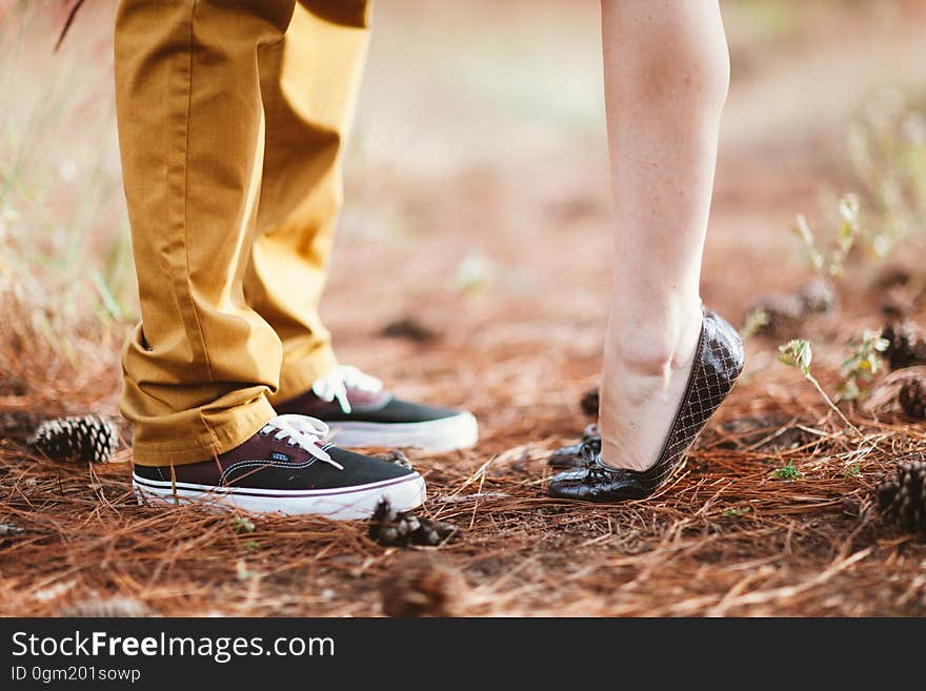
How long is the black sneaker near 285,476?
Roughly 0.9 feet at its longest.
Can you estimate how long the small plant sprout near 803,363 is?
0.4 feet or so.
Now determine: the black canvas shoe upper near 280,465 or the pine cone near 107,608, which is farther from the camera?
The black canvas shoe upper is farther.
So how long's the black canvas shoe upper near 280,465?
Maybe 0.9 feet.
